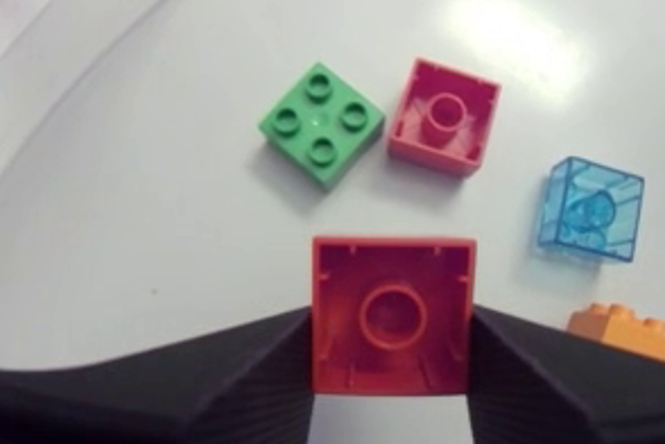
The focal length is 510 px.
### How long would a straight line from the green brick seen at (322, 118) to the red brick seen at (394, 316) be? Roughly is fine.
Around 8 cm.

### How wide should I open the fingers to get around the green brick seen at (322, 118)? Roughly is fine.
Around 3 cm.

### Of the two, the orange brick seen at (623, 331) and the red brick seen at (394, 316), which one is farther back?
The orange brick.

